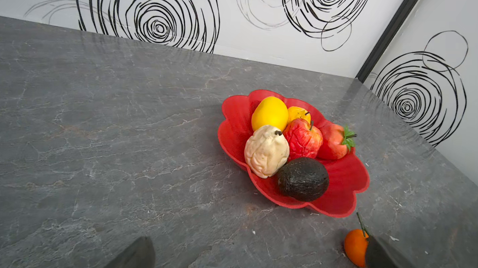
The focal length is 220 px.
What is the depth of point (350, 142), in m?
0.392
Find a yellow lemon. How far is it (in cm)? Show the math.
Location: (270, 113)
Endpoints: (252, 113), (287, 113)
Span in pixels = 287 - 252 = 35 px
Physical span ≈ 6.0 cm
Distance from the camera = focal length × physical span / span in pixels = 220 × 6.0 / 35 = 37.7 cm
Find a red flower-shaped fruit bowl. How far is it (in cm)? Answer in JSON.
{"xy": [348, 175], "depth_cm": 37.3}
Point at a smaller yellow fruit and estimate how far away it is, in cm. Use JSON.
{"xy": [295, 111], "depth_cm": 41.6}
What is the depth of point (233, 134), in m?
0.349
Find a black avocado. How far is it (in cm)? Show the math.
Location: (304, 181)
Endpoints: (277, 179), (328, 179)
Span in pixels = 328 - 277 = 51 px
Physical span ≈ 7.3 cm
Distance from the camera = focal length × physical span / span in pixels = 220 × 7.3 / 51 = 31.5 cm
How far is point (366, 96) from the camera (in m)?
0.777
